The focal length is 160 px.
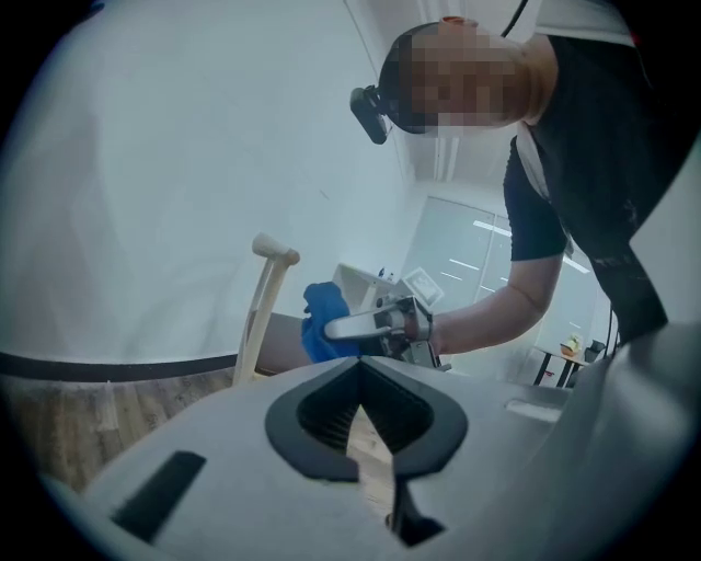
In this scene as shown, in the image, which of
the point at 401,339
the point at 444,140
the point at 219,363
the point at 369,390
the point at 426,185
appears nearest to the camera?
the point at 369,390

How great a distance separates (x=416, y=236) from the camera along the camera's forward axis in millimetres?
2410

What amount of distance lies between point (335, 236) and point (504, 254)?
2.409 m

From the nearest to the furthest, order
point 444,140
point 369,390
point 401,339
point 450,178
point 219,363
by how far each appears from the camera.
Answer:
point 369,390
point 401,339
point 219,363
point 444,140
point 450,178

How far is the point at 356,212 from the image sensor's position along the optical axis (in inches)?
50.43

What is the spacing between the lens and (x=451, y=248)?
2.194m

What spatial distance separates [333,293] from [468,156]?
3.208 meters

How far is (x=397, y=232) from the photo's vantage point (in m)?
2.358

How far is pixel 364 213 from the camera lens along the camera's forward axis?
54.39 inches

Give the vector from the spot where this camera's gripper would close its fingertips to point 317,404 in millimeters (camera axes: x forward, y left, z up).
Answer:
(-43, 26, -7)

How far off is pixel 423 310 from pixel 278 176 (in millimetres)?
785

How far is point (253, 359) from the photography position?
0.289m

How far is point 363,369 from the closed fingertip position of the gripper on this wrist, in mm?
14

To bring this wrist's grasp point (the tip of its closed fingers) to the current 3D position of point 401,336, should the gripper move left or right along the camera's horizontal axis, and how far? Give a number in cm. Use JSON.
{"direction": "right", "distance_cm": 5.6}

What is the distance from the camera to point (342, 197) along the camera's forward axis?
3.497 ft

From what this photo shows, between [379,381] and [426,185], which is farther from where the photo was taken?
[426,185]

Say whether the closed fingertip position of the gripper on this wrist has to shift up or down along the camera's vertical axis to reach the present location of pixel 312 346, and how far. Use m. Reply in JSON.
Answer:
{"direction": "down", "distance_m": 0.030}

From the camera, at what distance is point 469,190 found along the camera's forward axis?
2173mm

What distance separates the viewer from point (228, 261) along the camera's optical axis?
22.79 inches

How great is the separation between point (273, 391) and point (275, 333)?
0.495 meters

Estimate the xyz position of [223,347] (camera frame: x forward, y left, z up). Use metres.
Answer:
(0.649, 0.637, -0.338)

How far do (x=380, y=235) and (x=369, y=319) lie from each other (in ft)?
5.781

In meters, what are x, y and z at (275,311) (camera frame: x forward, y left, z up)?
(0.892, 0.456, -0.190)

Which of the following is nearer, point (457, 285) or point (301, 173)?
point (301, 173)

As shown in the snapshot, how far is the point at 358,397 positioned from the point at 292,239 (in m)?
0.868

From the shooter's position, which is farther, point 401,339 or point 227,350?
point 227,350

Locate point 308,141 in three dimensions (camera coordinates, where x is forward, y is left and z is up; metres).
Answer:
(0.674, 0.231, 0.691)
